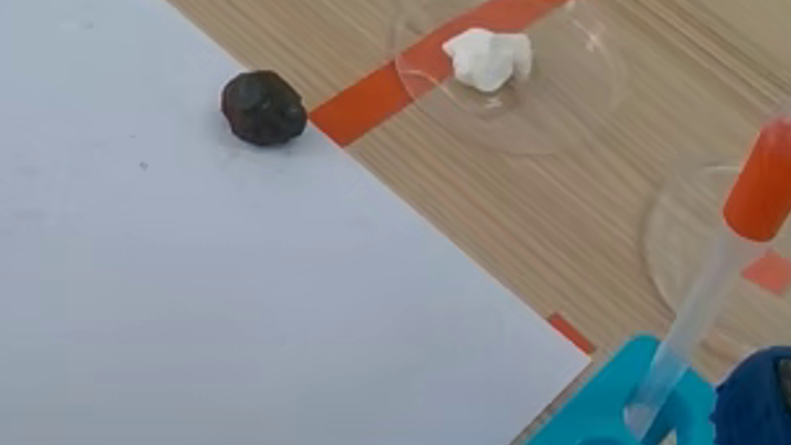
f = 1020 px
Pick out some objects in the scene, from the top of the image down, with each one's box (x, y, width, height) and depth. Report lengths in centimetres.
- white chunk: [442, 29, 91, 65]; 38.9 cm
- dark rock: [221, 70, 86, 76]; 34.7 cm

